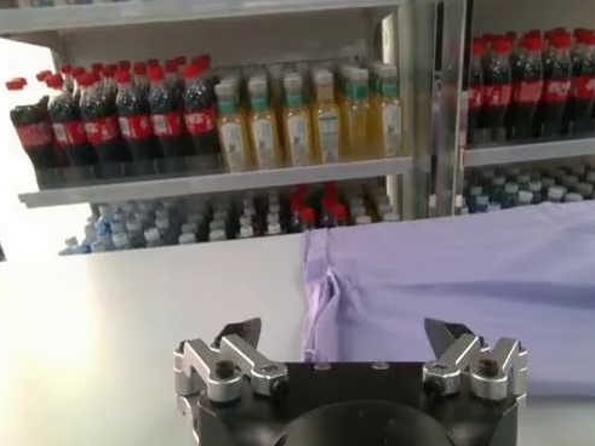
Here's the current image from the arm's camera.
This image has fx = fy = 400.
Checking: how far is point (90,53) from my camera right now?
46.0 inches
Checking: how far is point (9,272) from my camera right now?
15.8 inches
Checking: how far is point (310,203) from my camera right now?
42.0 inches
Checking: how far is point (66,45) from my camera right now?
45.6 inches
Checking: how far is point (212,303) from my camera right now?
12.6 inches
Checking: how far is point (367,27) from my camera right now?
45.4 inches
